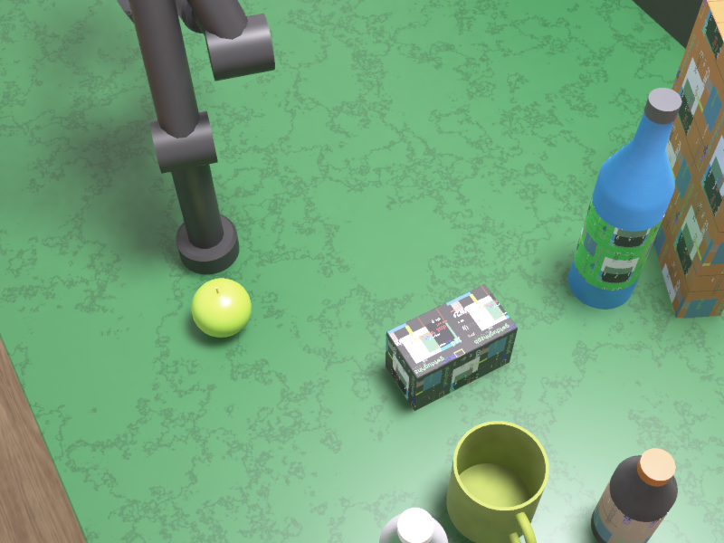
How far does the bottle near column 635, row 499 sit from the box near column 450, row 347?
roughly 9.5in
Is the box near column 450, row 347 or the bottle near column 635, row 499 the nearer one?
the bottle
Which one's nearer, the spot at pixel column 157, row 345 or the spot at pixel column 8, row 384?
the spot at pixel column 157, row 345
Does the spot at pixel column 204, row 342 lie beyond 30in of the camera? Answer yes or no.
yes
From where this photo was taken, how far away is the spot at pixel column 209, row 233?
roughly 43.5in
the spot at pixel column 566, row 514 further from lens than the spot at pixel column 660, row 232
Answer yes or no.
no
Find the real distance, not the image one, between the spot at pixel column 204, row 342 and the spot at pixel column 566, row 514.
roughly 17.1in
